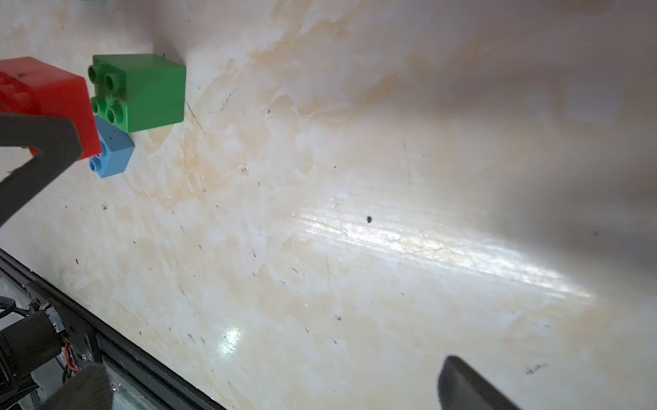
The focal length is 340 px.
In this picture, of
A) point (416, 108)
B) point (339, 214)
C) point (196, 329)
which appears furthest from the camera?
point (196, 329)

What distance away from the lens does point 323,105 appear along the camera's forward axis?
0.154 m

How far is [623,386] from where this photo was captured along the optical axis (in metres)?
0.137

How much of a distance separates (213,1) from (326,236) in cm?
12.6

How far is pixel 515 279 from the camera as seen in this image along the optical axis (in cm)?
14.1

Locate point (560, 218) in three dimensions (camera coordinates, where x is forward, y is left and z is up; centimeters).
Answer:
(12.8, -7.6, -0.4)

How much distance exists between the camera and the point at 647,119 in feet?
0.365

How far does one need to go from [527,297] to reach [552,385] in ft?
0.113

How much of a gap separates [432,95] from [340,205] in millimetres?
60

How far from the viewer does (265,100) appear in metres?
0.168

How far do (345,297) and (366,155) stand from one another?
0.071 metres

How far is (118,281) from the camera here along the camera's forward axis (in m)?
0.311

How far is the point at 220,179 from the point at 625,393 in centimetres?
19.2

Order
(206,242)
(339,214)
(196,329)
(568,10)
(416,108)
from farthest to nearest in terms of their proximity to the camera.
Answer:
(196,329)
(206,242)
(339,214)
(416,108)
(568,10)

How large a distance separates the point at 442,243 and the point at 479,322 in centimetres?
3.3

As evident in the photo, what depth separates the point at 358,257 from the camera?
0.170 metres

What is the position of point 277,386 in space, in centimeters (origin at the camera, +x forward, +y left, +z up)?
(23.2, 3.6, -11.4)

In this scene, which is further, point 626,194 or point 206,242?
point 206,242

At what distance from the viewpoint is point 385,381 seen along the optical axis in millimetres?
186

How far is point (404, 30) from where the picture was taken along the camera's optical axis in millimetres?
130

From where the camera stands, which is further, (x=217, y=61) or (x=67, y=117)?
(x=217, y=61)

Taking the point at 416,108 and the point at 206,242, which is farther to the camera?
the point at 206,242

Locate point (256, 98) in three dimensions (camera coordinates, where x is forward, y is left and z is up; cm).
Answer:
(17.0, 3.8, 5.2)
